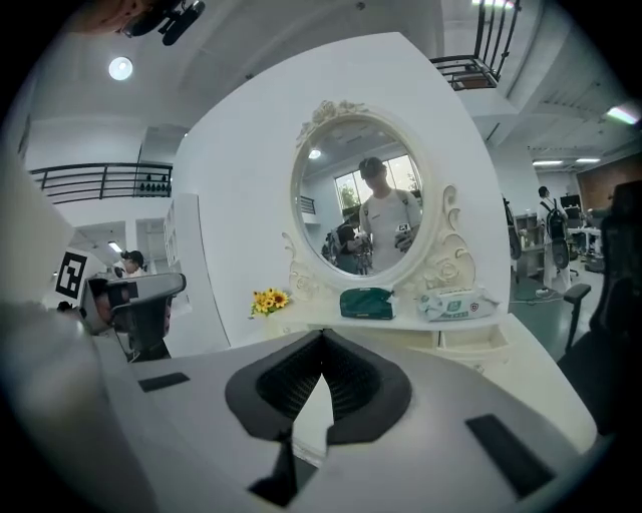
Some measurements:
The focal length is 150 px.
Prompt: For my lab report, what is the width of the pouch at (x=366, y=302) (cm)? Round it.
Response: 9 cm

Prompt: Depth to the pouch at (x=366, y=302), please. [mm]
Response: 404 mm

